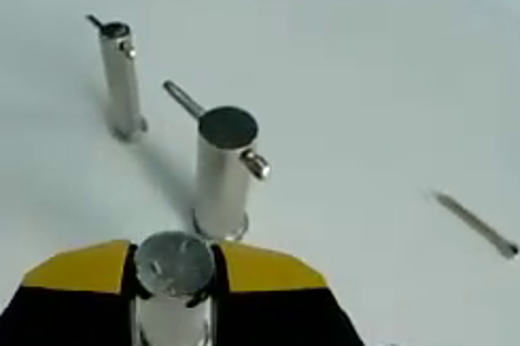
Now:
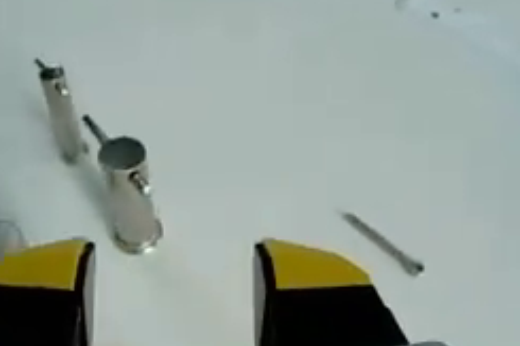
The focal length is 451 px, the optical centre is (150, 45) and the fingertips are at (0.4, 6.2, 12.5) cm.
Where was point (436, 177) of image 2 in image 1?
[514, 154]
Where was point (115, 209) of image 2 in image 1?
[198, 196]
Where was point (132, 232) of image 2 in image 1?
[215, 224]
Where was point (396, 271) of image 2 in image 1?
[490, 255]
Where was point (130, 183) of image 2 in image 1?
[241, 164]
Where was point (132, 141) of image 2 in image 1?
[239, 112]
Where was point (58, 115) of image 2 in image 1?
[118, 83]
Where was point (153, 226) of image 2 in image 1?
[241, 218]
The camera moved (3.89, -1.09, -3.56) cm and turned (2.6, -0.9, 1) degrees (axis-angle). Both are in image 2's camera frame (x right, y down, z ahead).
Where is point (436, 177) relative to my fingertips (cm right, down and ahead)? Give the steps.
Match in image 1: (514, 154)
Lens distortion: too large to triangulate
Depth ≈ 21.9 cm
Right of the camera ≈ 16.8 cm
Down from the camera ≈ 7.8 cm
Offset = (right, down, depth) - fingertips = (16.8, 7.8, 21.9) - (0.4, 6.2, 12.5) = (16.4, 1.6, 9.4) cm
If I closed now, would that point be between the fingertips? no
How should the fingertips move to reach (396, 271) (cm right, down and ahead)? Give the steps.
Match in image 1: (490, 255)
Lens distortion: too large to triangulate
Depth ≈ 17.8 cm
Right of the camera ≈ 12.2 cm
Down from the camera ≈ 11.2 cm
Offset = (right, down, depth) - fingertips = (12.2, 11.2, 17.8) - (0.4, 6.2, 12.5) = (11.8, 5.0, 5.3) cm
If I closed now, would that point be between the fingertips? no
